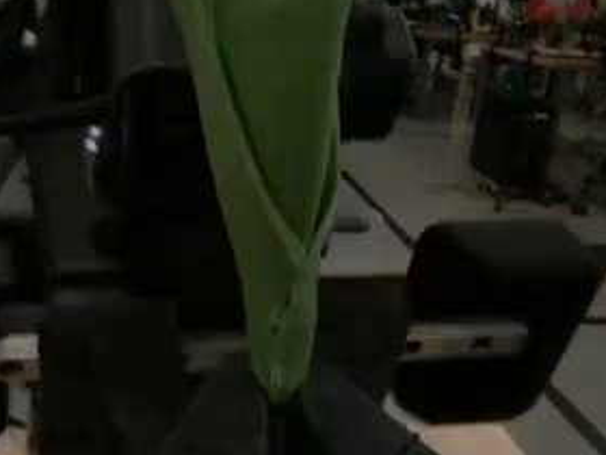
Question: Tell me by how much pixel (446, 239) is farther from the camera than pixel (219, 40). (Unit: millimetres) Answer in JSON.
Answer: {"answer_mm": 91}

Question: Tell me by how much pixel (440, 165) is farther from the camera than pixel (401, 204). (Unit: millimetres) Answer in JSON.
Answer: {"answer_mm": 868}

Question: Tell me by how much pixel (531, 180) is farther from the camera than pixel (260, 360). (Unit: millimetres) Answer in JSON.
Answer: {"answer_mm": 4375}

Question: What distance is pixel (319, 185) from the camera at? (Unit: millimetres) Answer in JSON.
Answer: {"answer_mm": 98}

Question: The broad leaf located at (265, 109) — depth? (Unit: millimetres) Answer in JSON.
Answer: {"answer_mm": 96}

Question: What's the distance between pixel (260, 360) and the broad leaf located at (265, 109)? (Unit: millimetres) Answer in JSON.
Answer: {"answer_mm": 34}

